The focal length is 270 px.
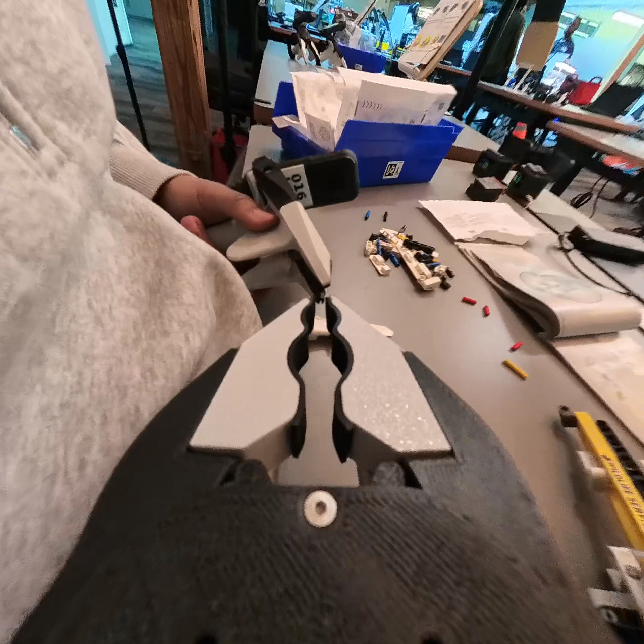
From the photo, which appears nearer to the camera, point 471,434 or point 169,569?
point 169,569

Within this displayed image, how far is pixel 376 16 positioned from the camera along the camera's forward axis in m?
4.81

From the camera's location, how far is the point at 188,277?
0.429 ft

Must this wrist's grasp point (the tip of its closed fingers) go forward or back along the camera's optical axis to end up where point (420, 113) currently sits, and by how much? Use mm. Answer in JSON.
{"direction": "forward", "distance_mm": 295}

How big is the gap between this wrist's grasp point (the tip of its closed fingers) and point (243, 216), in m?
0.09

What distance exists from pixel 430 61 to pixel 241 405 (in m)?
1.31

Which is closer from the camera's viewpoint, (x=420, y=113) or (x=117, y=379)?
(x=117, y=379)

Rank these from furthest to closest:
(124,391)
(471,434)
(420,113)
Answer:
(420,113) > (124,391) > (471,434)

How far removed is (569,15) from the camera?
4.73 m

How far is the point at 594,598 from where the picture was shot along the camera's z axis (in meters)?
0.14

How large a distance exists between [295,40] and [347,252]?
1.64 metres

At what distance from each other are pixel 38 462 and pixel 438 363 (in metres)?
0.25

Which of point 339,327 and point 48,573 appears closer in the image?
point 48,573

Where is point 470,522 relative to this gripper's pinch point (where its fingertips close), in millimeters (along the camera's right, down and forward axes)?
(26, 50, -105)

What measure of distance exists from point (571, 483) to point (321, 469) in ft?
0.60

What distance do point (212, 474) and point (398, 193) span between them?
549 mm

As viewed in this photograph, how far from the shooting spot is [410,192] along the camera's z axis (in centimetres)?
52.3

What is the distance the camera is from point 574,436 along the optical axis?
223 mm

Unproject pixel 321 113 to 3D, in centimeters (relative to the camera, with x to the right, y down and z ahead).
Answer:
(-0.2, -38.4, 49.7)

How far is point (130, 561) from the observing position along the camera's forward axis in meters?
0.04

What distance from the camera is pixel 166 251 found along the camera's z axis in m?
0.13

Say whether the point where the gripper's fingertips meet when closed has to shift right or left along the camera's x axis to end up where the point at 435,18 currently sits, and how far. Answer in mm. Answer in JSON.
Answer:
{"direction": "right", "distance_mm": 425}

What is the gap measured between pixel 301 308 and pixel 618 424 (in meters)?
0.31

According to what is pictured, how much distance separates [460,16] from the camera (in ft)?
2.89

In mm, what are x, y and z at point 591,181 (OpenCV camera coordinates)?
(3807, -1985, 3821)

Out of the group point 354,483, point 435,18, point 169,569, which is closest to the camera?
point 169,569

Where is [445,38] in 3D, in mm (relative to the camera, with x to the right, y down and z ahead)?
(414, -950, 906)
